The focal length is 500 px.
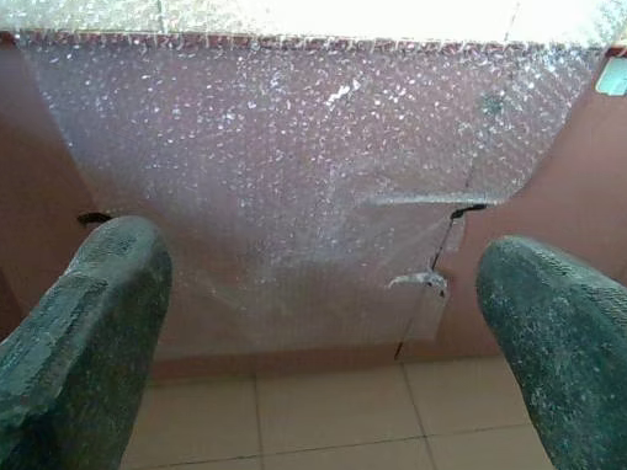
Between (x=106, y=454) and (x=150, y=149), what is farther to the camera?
(x=150, y=149)

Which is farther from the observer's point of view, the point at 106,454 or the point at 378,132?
the point at 378,132

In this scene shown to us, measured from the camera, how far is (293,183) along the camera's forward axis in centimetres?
51.5

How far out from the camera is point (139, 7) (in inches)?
14.01

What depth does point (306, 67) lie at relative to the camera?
0.41m

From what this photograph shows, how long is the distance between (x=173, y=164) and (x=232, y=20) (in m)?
0.17

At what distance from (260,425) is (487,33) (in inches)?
28.18

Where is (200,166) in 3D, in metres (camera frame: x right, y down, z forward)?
(-0.115, -0.069, 0.491)

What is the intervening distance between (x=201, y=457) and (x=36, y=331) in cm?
85.3

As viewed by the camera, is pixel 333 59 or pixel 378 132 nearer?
pixel 333 59

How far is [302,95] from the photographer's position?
43.2 centimetres

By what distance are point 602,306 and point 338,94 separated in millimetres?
387

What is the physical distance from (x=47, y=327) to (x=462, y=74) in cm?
43.5

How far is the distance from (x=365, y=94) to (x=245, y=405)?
25.12 inches

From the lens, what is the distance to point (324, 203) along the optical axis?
0.54 m

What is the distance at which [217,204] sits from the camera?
535 millimetres

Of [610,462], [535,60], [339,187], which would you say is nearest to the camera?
[610,462]

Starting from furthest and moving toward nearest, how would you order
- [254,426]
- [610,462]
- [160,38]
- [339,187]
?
[254,426] > [339,187] > [160,38] > [610,462]

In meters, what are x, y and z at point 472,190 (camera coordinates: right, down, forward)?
(0.176, -0.050, 0.551)

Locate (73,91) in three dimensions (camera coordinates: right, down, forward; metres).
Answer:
(-0.208, -0.124, 0.415)

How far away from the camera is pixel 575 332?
0.07 metres

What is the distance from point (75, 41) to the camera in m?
0.37

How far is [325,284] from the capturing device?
681mm
